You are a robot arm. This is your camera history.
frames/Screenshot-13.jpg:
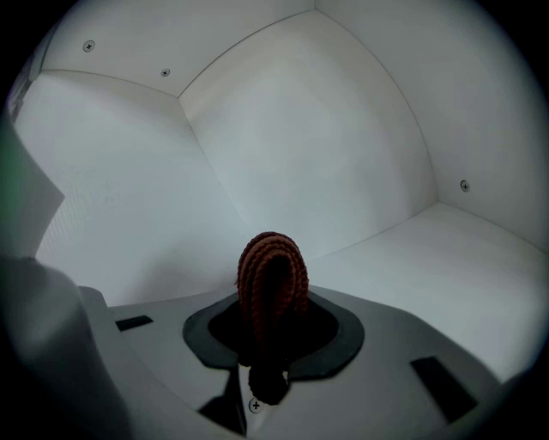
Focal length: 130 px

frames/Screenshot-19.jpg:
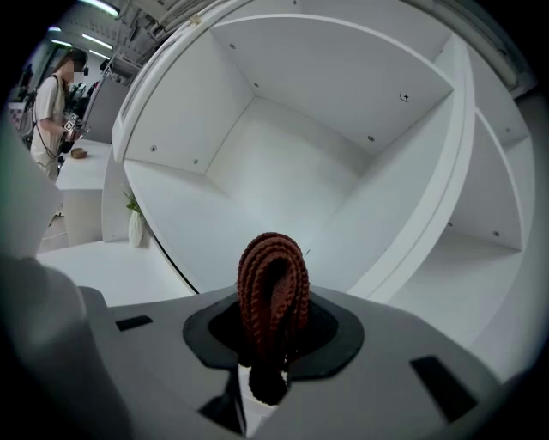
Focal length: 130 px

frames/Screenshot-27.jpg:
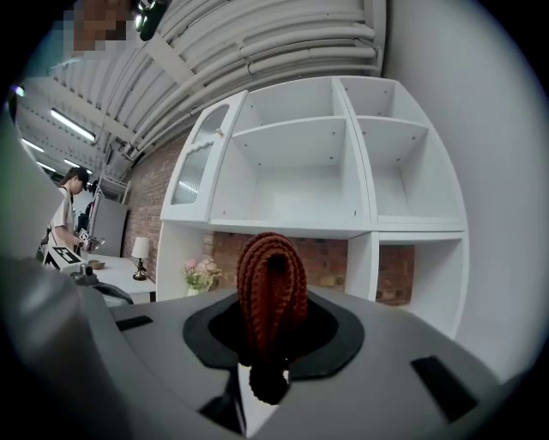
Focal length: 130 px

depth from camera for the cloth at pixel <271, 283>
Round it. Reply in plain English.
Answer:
Somewhere near 7 cm.
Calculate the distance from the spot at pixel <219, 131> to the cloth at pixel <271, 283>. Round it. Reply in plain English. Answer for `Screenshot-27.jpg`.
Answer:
About 52 cm.
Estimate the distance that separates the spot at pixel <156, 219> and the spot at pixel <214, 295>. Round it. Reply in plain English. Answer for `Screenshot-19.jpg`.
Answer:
About 13 cm.
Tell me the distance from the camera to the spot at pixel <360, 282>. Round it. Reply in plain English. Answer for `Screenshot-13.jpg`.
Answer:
Approximately 13 cm.
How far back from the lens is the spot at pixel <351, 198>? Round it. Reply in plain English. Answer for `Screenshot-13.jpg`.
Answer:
Roughly 16 cm from the viewpoint.
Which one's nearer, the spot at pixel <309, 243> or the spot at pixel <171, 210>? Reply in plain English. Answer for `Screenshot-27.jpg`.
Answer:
The spot at pixel <171, 210> is closer to the camera.
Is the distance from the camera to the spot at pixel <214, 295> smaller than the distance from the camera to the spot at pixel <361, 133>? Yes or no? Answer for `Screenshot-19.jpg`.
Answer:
Yes.
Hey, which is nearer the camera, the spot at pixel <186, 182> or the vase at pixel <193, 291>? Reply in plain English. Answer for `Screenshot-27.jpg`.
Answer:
Looks like the spot at pixel <186, 182>.
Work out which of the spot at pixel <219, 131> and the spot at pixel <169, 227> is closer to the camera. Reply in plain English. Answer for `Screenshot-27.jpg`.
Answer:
It looks like the spot at pixel <219, 131> is nearer.
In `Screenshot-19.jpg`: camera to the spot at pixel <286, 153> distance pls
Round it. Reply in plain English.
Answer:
I'd say 31 cm.
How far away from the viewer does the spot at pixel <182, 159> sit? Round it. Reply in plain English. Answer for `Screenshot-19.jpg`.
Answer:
28 cm.
